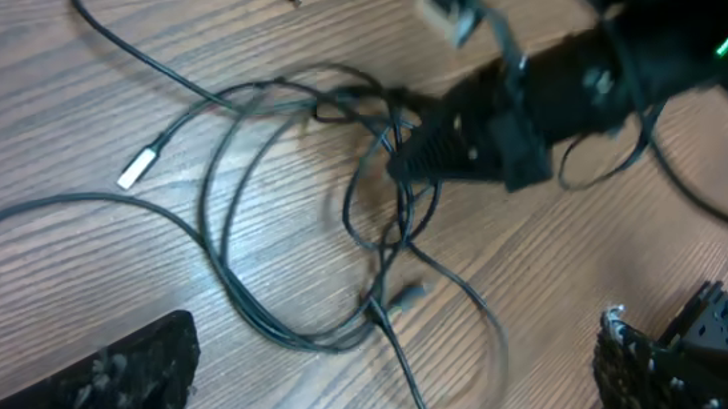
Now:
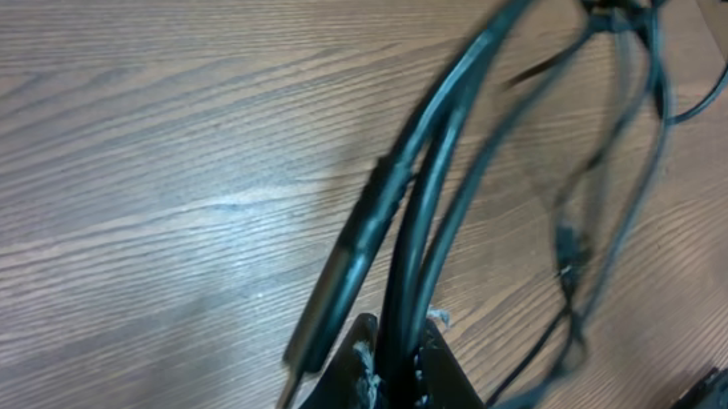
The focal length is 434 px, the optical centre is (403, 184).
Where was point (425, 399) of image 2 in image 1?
on the gripper
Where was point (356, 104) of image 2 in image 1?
[318, 47]
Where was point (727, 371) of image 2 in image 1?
[718, 283]
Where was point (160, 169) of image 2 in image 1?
[95, 149]
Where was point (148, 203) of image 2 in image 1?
[87, 190]
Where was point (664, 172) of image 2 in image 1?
hidden
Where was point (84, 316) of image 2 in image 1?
[32, 333]
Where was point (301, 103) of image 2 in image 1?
[254, 51]
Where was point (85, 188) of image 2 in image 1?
[2, 183]
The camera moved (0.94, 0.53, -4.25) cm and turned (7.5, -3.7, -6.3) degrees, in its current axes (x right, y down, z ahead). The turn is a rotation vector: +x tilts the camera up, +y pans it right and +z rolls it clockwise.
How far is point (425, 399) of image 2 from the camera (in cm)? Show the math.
In image 1: it moves with the camera, so can't triangulate
Depth ≈ 6.2 cm
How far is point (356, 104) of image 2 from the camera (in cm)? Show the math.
In image 1: (318, 47)
Lens distortion: small
Corrected for the turn = (318, 47) rotated by (-7.5, 3.7, 6.3) degrees = (361, 102)
Disparity in x = 361 - 356 = 5 px, too small to triangulate
Depth ≈ 42.3 cm
